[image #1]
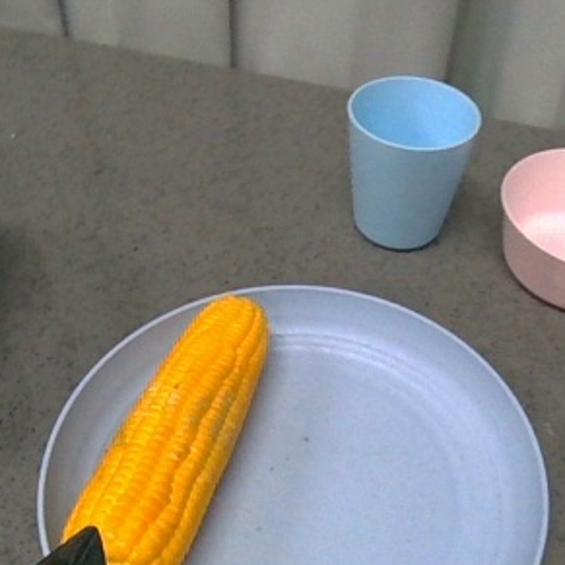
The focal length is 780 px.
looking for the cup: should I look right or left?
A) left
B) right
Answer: B
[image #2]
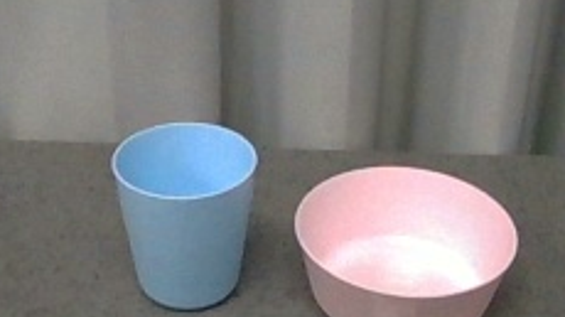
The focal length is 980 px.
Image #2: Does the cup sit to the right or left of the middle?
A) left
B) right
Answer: A
